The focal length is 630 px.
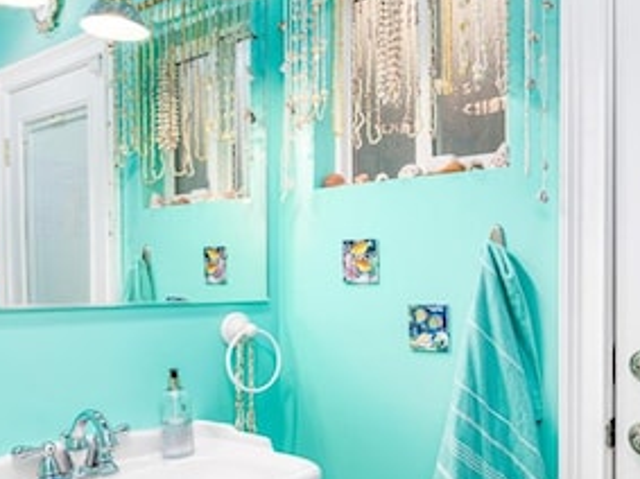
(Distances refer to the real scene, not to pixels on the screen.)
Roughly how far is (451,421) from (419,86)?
75 cm

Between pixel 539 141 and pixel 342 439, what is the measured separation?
2.84ft

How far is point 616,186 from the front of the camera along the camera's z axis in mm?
1147

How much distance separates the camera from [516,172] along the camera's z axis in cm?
126

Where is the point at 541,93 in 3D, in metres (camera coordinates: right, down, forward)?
(0.45, -0.29, 1.24)

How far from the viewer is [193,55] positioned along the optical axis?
5.34ft

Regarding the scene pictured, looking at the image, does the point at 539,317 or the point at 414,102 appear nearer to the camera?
the point at 539,317

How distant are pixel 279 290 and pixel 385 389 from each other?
16.7 inches

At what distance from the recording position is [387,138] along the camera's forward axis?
153 cm

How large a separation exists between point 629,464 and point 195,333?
1016mm

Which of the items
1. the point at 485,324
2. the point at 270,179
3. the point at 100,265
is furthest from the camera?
the point at 270,179

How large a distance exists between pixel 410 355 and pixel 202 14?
96cm

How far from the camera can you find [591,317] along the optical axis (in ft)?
3.76

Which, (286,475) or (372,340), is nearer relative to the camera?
(286,475)

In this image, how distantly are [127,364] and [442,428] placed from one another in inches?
27.8

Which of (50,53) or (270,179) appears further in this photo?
(270,179)

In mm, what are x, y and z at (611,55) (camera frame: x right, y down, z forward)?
(558, -350, 1160)

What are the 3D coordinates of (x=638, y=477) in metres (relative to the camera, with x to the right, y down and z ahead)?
(0.61, 0.45, 1.09)

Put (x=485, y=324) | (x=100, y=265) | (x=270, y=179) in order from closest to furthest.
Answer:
(x=485, y=324), (x=100, y=265), (x=270, y=179)

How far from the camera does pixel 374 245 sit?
1.50m

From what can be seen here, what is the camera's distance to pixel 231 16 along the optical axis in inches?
65.8

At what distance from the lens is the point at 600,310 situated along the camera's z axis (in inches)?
44.7

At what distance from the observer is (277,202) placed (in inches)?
68.0
